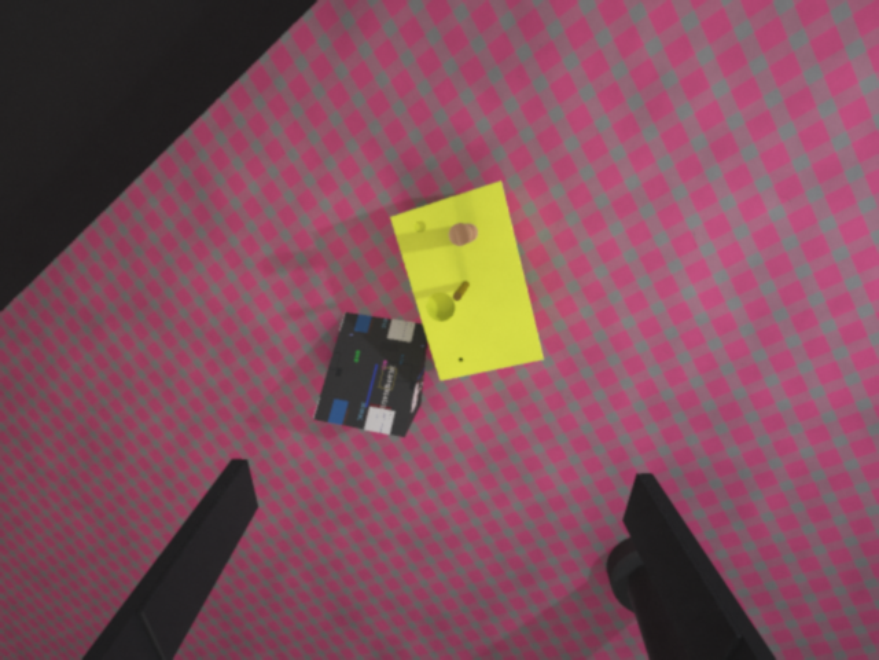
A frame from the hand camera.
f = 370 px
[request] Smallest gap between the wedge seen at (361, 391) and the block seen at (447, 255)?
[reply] About 0.011 m.
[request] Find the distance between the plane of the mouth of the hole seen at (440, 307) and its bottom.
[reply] About 0.010 m.
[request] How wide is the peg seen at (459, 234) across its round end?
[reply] About 0.013 m.
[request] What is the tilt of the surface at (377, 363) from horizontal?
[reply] About 37°.
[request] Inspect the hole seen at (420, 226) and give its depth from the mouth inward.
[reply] About 0.003 m.
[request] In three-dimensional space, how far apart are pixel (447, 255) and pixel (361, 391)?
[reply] About 0.147 m.
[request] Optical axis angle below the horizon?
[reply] About 71°.
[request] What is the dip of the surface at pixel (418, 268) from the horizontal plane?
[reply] About 0°.
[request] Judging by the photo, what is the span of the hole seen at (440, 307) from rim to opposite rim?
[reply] About 0.023 m.
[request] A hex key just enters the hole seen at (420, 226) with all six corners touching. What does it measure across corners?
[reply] About 0.009 m.
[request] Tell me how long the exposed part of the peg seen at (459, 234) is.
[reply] About 0.054 m.
